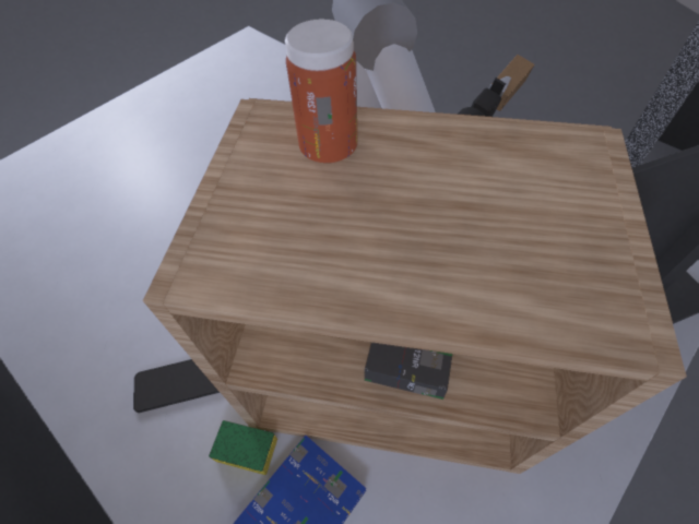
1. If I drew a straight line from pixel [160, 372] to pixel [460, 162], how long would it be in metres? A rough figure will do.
Just about 0.61 meters.
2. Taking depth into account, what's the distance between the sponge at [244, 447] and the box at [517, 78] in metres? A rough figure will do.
0.82 meters
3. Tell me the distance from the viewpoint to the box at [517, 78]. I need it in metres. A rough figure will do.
Around 0.86 meters.
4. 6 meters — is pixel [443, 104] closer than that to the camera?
yes
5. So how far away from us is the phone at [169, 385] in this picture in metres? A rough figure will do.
Depth: 0.75 meters.
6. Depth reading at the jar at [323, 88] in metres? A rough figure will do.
It's 0.38 meters away.
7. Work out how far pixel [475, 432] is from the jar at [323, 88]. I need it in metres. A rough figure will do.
The distance is about 0.55 meters.
